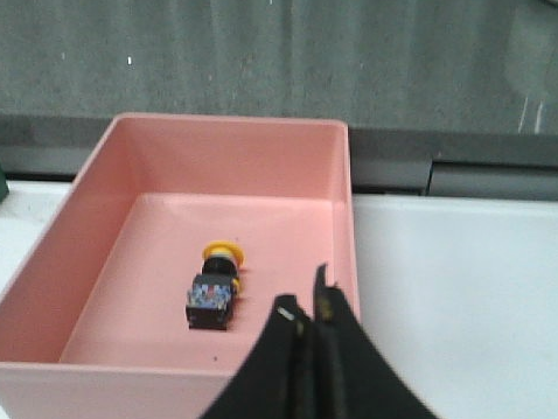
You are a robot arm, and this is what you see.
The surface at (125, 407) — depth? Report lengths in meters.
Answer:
0.37 meters.
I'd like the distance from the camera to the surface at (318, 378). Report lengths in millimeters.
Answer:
Roughly 96 millimeters from the viewpoint.
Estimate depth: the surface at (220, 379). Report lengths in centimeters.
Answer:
Roughly 35 centimeters from the viewpoint.
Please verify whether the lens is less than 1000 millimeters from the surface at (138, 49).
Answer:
yes
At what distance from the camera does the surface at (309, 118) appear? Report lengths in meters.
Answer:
0.62 meters.
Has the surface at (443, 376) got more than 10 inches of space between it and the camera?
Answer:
yes
